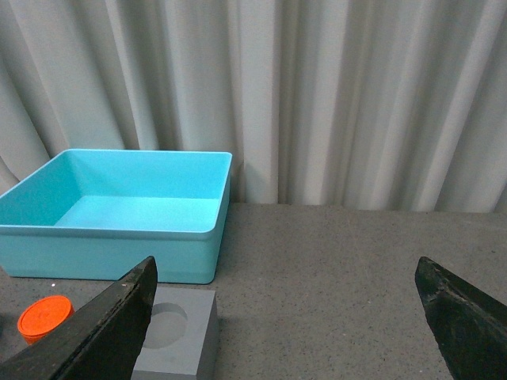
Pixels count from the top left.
### How should I move — left/right, up/down — so the gripper aims at the round-recess cube at [177, 341]? No need to be exact. Write numbers in words.
Seventy-seven millimetres to the left / one hundred eighty-five millimetres down.

